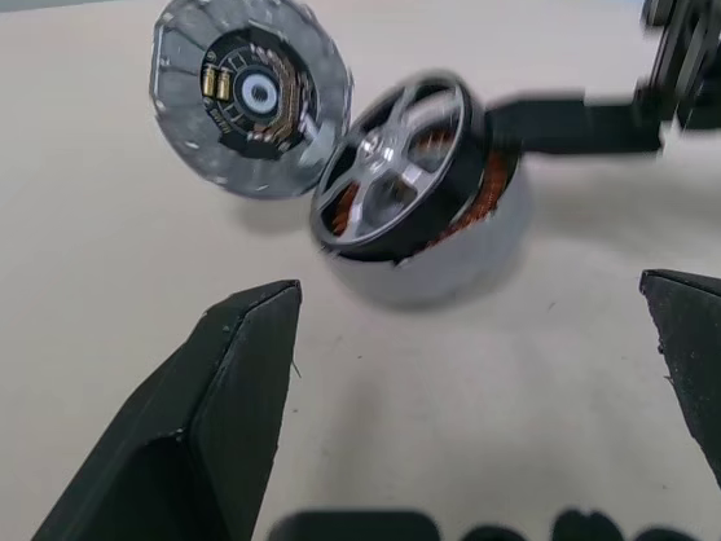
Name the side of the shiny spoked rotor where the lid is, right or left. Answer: left
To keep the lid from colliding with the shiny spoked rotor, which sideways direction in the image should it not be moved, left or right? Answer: right
